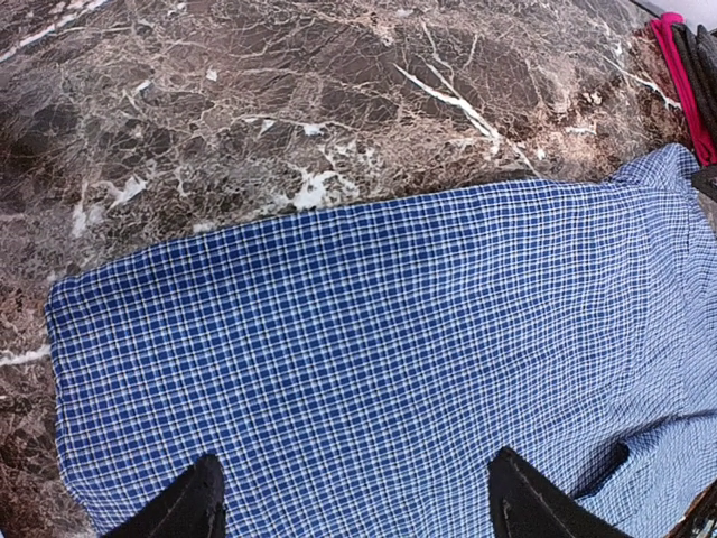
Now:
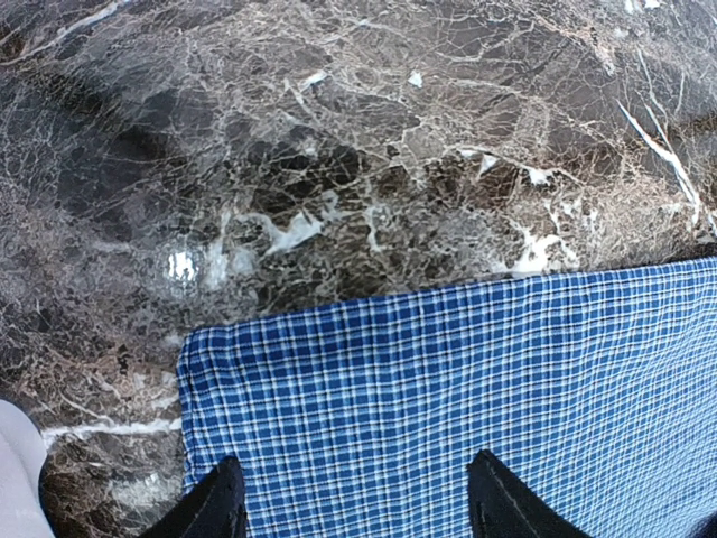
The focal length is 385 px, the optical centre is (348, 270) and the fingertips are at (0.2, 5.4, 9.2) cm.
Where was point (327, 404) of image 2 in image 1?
[148, 326]
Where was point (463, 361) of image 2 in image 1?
[246, 283]
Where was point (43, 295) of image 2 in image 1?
out of view
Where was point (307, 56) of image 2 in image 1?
[138, 72]
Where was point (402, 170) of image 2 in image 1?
[200, 139]
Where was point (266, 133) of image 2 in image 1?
[110, 127]
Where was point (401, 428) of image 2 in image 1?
[206, 342]
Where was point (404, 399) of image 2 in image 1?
[203, 317]
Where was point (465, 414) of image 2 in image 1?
[261, 330]
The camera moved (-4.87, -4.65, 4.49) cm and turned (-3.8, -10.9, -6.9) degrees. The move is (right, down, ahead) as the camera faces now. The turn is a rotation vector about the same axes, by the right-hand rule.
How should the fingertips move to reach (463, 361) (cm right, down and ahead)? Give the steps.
Same point in image 1: (246, 283)
Lens distortion: small
Without the rotation = (246, 283) rotated by (3.8, 10.9, 6.9) degrees = (322, 250)
Disparity in x = 322 - 463 = -141 px
Pixels from centre = 322 - 348 = -26 px
Depth = (focal length * move right - pixels from centre * move ahead) / disparity = (385 * (-4.87) - (-26) * 4.49) / (-141) = (-1874.95 - (-116.74)) / (-141) = -1758.21 / (-141) = 12.5 cm
Right of the camera ~ 3.9 cm
Down from the camera ~ 3.1 cm
Offset = (right, down, depth) - fingertips = (3.9, 3.1, 12.5) - (0.2, 5.4, 9.2) = (3.7, -2.3, 3.3) cm
Between the fingers? no
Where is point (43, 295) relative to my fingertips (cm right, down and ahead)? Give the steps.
Same point in image 1: out of view, so can't triangulate
Depth by eye ~ 11.8 cm
Right of the camera ~ -12.0 cm
Down from the camera ~ 1.0 cm
Offset = (right, down, depth) - fingertips = (-12.0, 1.0, 11.8) - (0.2, 5.4, 9.2) = (-12.2, -4.4, 2.6) cm
Between the fingers? no
